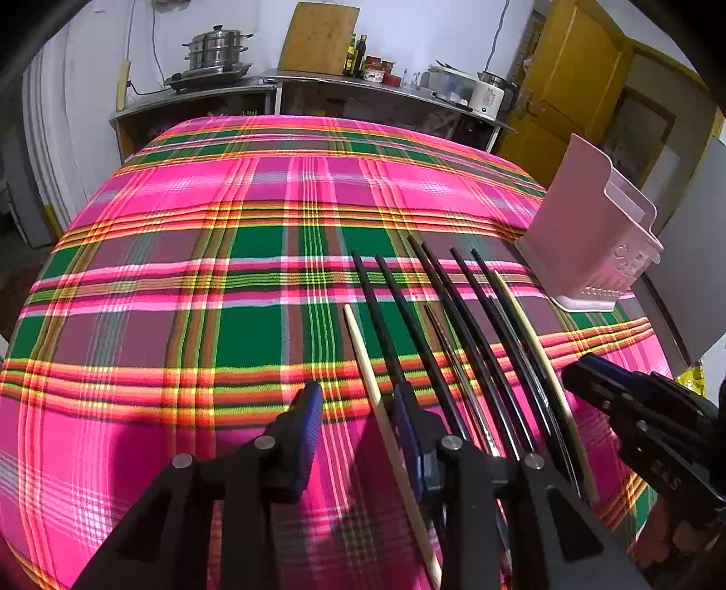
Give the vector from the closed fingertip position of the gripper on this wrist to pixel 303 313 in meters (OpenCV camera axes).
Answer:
(-0.031, -0.037, 0.023)

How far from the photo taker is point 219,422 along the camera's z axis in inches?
4.33

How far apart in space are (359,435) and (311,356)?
4.6 centimetres

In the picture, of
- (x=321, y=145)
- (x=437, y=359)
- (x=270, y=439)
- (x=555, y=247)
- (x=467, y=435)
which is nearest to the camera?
(x=270, y=439)

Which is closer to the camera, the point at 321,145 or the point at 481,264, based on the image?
the point at 481,264

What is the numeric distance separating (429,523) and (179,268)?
0.203 meters

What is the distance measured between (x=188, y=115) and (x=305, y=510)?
140.2cm

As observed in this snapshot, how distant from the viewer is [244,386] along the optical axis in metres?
0.123

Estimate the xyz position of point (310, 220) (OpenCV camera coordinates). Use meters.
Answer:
(-0.038, -0.075, 0.204)

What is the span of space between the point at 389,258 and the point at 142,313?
16.9cm

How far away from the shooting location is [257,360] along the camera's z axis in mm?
132

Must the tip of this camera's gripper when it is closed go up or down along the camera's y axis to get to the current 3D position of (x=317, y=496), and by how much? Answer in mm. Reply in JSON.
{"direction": "down", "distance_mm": 41}

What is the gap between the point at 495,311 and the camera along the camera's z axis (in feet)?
0.599

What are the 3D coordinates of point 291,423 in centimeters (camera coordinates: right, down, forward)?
(-2.4, 3.7, 9.0)

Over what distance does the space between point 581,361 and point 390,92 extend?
116.0 centimetres

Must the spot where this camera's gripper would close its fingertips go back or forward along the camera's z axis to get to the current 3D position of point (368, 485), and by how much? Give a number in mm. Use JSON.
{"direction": "back", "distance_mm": 23}

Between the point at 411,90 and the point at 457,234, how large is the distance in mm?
1314

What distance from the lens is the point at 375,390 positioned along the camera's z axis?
0.435 feet

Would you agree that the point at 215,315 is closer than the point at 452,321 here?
Yes

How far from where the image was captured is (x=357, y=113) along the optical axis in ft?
3.853

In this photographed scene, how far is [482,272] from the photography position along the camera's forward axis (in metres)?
0.210

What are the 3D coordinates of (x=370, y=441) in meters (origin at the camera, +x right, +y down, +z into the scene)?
(0.005, 0.057, 0.120)

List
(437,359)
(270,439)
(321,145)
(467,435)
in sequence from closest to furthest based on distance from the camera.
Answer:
(270,439) → (467,435) → (437,359) → (321,145)

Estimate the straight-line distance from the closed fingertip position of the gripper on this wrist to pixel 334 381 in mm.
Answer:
13

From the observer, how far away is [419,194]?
0.266 metres

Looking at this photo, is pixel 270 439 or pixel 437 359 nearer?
pixel 270 439

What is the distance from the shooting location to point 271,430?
8.7 centimetres
